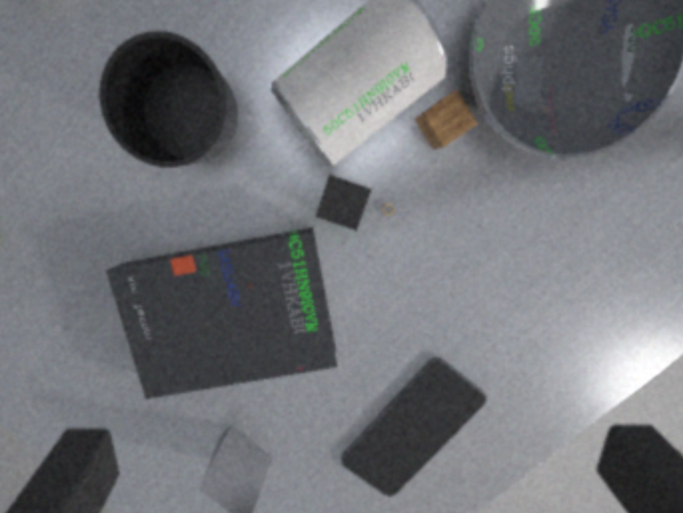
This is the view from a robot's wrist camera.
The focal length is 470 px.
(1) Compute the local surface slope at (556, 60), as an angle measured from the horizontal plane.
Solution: approx. 0 deg
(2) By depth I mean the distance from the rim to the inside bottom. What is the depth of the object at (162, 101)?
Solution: approx. 6 centimeters
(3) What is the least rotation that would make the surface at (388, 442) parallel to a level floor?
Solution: approx. 0 deg
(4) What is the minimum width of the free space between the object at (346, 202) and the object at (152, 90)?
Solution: approx. 8 centimeters
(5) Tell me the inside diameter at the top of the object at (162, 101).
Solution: approx. 8 centimeters
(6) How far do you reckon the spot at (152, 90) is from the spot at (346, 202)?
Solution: approx. 18 centimeters
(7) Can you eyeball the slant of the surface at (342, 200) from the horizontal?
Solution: approx. 0 deg
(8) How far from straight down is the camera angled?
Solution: approx. 10 deg
